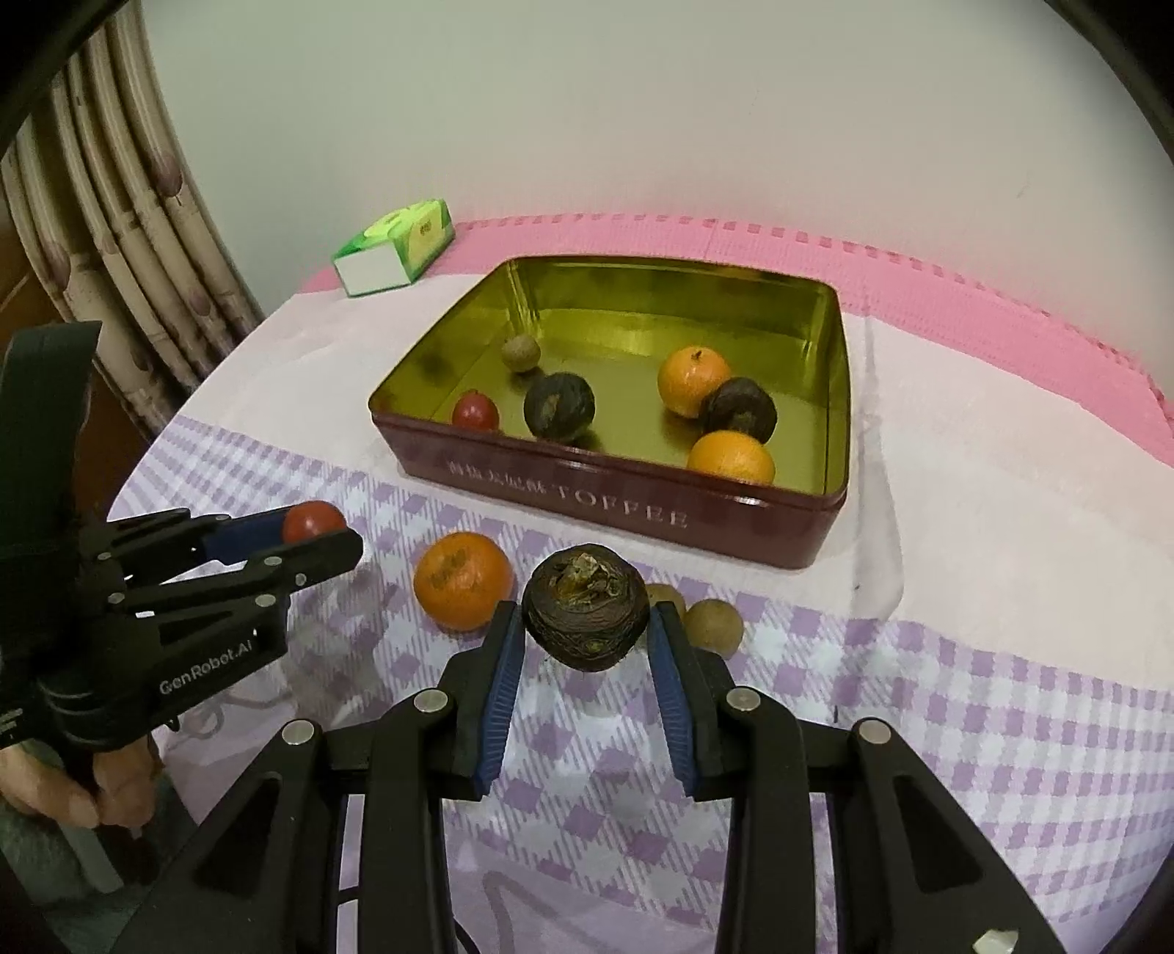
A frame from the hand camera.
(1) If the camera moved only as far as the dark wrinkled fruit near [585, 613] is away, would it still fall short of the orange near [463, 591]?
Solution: Yes
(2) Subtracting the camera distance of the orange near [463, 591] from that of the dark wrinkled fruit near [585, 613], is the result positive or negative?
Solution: Negative
